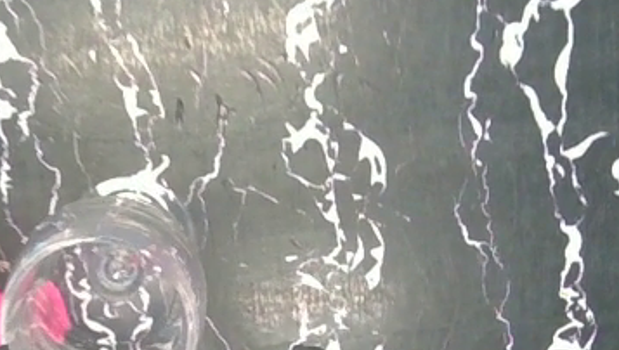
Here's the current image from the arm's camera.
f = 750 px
In the actual world, point (234, 61) is how far from point (514, 297) (m)? Roughly is fine. Reply in plain English.
Answer: Point (234, 61) and point (514, 297) are 0.19 meters apart.
Say the depth of point (380, 141). Use m. Roughly is fine. Reply in plain English.
Answer: Along the camera's viewing axis, point (380, 141) is 0.41 meters out.
Give me the range from the camera to point (588, 278). Use m. Roughly is fine. Reply in plain English.
Answer: In this image, the depth of point (588, 278) is roughly 0.43 meters.
